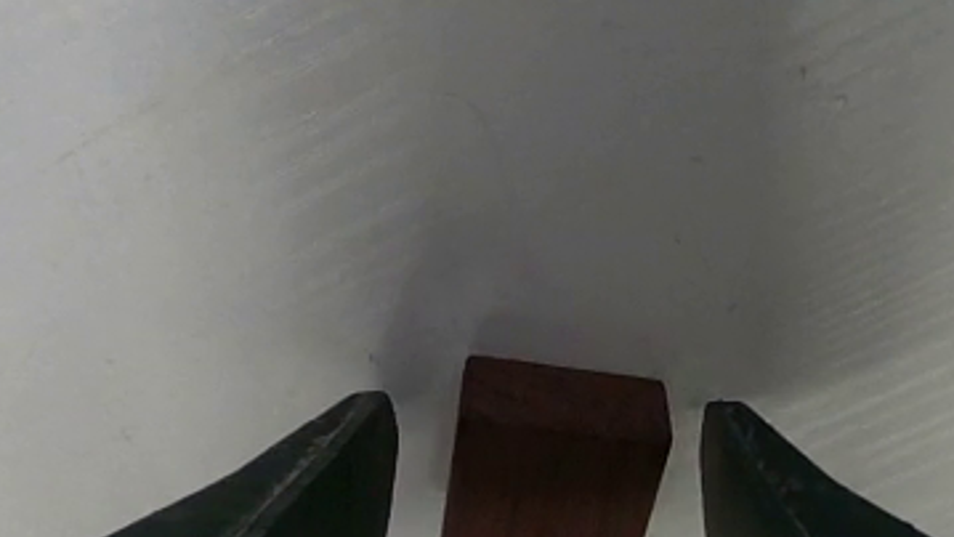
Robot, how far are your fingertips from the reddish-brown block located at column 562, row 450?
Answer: 0.4 inches
